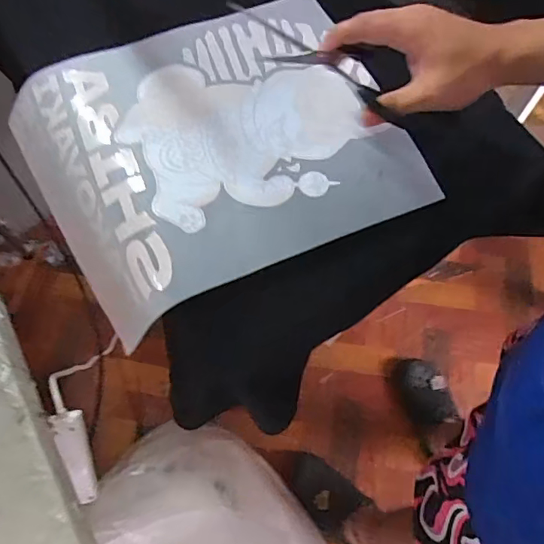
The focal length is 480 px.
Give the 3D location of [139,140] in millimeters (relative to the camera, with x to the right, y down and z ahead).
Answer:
(-134, -133, 473)

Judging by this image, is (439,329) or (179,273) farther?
(439,329)

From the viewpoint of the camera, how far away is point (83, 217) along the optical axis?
1.551 ft

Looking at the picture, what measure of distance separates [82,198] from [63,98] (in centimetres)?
12.0

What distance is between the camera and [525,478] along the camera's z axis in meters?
0.423

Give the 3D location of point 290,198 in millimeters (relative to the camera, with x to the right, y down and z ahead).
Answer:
(18, -70, 451)

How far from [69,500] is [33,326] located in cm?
90.6

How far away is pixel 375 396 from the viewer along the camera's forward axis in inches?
49.85

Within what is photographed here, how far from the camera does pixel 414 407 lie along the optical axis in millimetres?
1200

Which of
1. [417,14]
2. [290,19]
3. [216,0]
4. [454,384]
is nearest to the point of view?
[417,14]

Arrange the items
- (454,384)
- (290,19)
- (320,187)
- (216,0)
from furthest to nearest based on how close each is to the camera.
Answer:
(454,384) > (216,0) > (290,19) > (320,187)

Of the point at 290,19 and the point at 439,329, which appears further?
the point at 439,329

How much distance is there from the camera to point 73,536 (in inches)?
18.32

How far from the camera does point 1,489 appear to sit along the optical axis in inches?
18.51

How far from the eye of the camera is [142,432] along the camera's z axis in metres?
1.242

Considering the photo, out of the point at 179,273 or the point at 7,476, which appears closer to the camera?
the point at 179,273

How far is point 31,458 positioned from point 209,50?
466 millimetres

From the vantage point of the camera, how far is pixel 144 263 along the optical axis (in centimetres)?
42.6

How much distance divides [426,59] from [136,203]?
0.915 feet

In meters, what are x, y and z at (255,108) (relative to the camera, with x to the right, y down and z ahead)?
(-0.018, -0.171, 0.491)

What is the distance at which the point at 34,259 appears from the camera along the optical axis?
1388mm

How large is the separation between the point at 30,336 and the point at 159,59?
0.984 meters

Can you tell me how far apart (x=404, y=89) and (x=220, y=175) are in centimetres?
18.4
